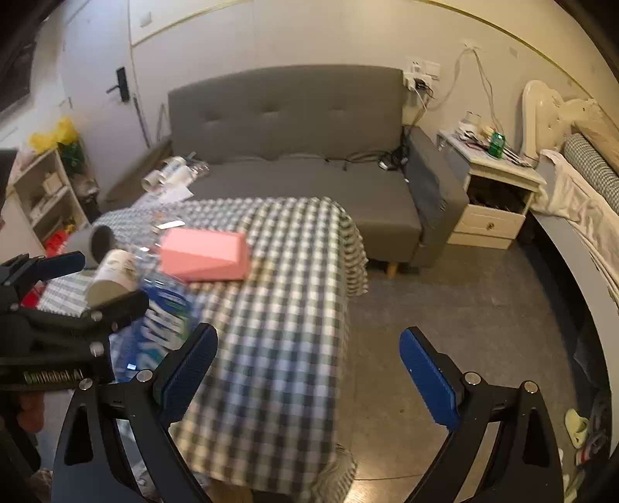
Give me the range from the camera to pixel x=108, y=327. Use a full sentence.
The distance between the lens and pixel x=108, y=327 is 8.6 cm.
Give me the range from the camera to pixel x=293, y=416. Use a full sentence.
The distance between the lens and pixel x=293, y=416 is 16.9 cm.
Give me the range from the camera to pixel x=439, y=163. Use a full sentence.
The distance between the lens and pixel x=439, y=163 is 66.6 cm.
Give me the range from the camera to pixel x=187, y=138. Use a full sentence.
The distance between the lens and pixel x=187, y=138 is 100.6 cm.
